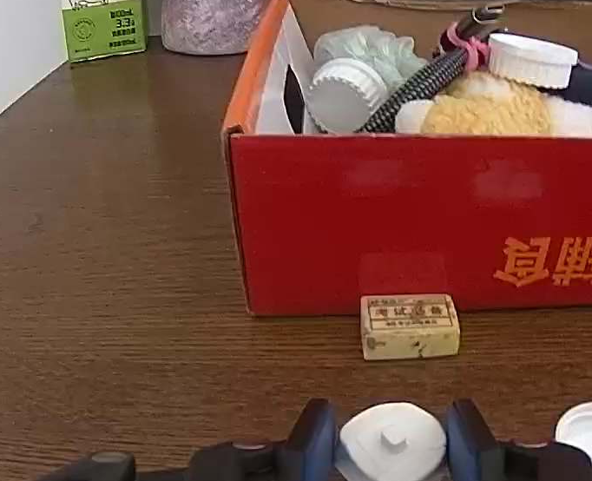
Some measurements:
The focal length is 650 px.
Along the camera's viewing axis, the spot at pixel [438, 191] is 20 centimetres out.
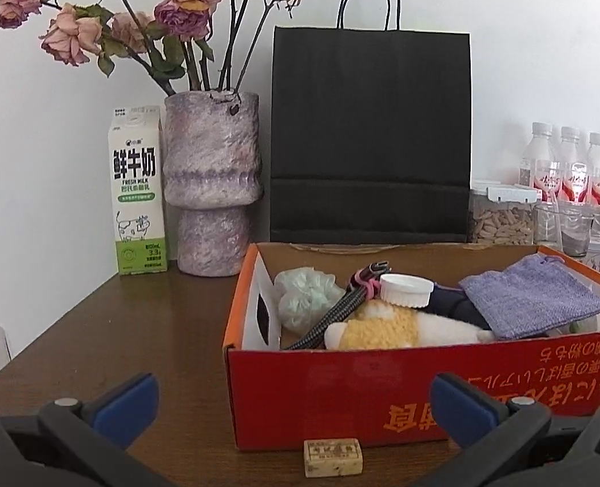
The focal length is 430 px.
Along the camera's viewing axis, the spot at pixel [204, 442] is 24 centimetres out.
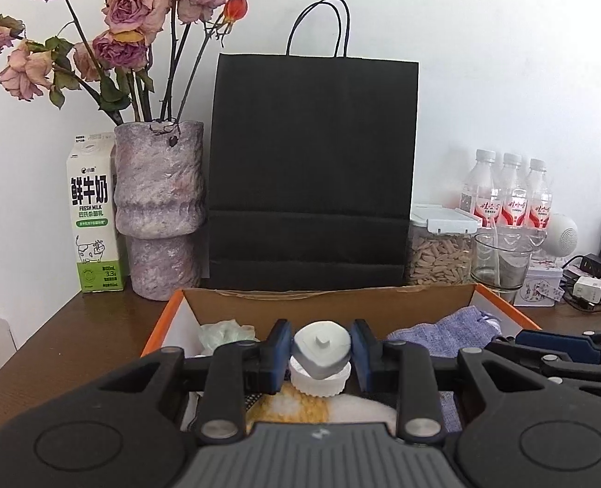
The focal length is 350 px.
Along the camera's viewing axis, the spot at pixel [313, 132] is 40 centimetres out.
